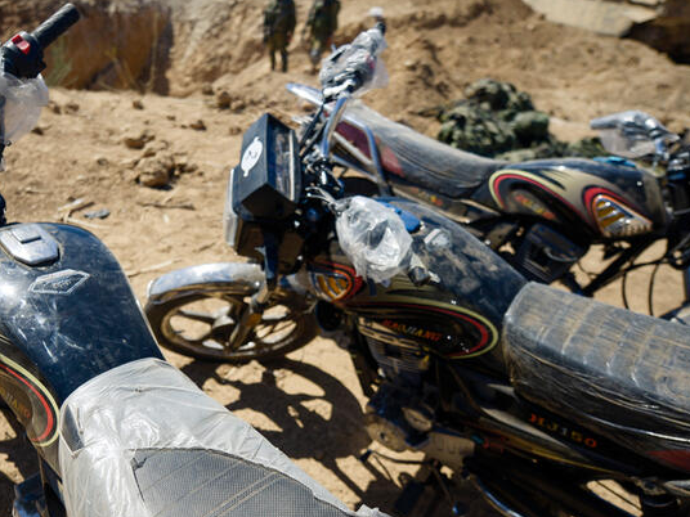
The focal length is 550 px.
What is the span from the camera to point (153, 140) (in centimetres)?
599

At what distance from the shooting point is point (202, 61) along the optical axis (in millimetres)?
16013

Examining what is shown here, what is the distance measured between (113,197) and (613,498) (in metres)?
4.42

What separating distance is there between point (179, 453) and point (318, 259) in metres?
1.22

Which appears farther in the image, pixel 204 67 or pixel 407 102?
pixel 204 67

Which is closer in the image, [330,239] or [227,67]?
[330,239]

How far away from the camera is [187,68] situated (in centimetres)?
1610

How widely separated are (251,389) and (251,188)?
155cm

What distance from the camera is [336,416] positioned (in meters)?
3.20

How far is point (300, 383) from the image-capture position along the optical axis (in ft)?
11.0

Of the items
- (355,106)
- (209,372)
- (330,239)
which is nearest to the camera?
(330,239)

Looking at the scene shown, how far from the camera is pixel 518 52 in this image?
14467 mm

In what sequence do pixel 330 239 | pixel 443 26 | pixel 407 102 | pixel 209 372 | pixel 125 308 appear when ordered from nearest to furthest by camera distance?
pixel 125 308 < pixel 330 239 < pixel 209 372 < pixel 407 102 < pixel 443 26

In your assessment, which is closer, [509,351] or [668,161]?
[509,351]

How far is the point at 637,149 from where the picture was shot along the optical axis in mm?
3779

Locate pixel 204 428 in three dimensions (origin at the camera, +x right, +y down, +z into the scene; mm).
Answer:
(-385, 462, 1406)

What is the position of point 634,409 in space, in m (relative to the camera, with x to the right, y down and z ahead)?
(0.85, 0.46, 1.77)

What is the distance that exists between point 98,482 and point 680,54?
19.4 meters

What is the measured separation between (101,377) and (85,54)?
1554cm

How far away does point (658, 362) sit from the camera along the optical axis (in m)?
1.85

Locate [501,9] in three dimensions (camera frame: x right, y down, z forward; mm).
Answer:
(4148, -6850, 16482)

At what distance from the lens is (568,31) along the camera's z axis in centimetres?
1606

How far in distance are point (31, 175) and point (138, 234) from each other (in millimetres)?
1396
